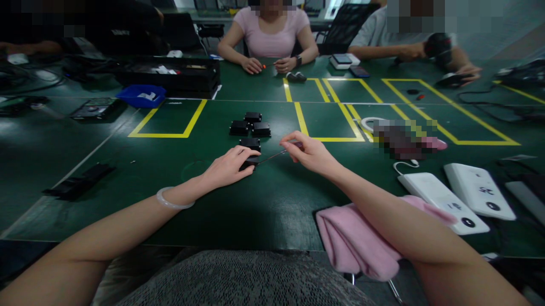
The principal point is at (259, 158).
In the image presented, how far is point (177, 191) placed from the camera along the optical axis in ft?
0.81

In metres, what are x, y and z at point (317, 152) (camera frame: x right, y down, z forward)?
(0.099, -0.014, 0.230)

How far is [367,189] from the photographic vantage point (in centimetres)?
21.6

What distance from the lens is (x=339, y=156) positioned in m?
0.42

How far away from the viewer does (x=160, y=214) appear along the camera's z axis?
0.22 meters

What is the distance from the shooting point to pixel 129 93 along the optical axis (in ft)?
1.61

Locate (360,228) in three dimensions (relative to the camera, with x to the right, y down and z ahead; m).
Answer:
(0.170, 0.157, 0.226)

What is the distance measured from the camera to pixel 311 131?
16.88 inches

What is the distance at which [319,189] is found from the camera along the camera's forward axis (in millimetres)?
303

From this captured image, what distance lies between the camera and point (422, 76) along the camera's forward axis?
2.204 feet

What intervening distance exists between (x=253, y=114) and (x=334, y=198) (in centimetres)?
37.7

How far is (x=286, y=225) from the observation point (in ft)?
0.87

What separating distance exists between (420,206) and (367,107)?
1.535 ft

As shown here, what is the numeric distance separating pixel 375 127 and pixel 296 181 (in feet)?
1.10

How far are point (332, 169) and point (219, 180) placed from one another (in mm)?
211

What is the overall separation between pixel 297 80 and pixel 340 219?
759 millimetres

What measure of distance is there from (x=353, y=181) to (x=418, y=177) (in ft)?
0.68

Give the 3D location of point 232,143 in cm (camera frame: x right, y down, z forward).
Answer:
(-8.0, -5.6, 39.3)

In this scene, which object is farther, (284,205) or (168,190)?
(284,205)
